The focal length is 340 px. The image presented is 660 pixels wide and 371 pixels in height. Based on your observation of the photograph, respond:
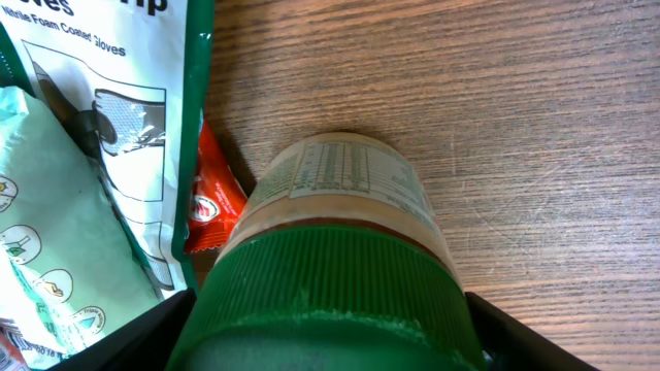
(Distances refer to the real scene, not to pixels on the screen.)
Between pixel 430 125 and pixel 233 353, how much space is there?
9.9 centimetres

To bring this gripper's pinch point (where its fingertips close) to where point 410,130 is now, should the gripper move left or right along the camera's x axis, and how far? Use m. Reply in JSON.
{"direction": "right", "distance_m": 0.031}

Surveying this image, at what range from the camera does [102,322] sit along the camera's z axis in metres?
0.124

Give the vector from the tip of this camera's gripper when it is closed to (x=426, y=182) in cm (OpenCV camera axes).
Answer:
(4.0, -3.6, 3.8)

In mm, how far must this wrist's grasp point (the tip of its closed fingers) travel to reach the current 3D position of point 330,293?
43

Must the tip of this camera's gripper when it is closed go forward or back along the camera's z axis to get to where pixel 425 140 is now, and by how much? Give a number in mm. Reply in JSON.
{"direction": "forward", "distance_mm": 29}

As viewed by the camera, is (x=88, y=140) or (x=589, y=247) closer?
(x=88, y=140)

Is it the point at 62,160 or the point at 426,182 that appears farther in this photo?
the point at 426,182

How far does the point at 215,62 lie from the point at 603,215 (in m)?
0.161

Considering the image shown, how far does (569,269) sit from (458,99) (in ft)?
0.315

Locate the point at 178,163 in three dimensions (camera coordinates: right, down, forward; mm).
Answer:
(-48, -7, 108)

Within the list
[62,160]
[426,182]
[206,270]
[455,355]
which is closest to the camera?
[455,355]

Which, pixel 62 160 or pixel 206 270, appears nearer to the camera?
pixel 62 160

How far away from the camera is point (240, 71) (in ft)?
0.385

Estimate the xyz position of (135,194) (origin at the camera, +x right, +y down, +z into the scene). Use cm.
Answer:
(-6.3, 0.3, 11.0)

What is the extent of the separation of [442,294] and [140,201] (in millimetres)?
98

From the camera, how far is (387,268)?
62mm

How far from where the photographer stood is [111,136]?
0.100 meters

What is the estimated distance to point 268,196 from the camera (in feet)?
0.292

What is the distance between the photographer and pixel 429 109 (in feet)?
0.389

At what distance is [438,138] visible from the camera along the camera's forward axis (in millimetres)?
123

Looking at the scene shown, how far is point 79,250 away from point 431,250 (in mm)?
117

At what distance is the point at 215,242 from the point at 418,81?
9.9cm

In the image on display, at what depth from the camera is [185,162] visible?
4.30 inches

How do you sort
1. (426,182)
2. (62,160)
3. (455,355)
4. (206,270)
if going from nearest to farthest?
(455,355)
(62,160)
(426,182)
(206,270)

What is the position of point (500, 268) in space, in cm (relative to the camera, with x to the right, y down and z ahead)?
(7.8, 3.8, 14.9)

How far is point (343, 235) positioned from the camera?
0.067 metres
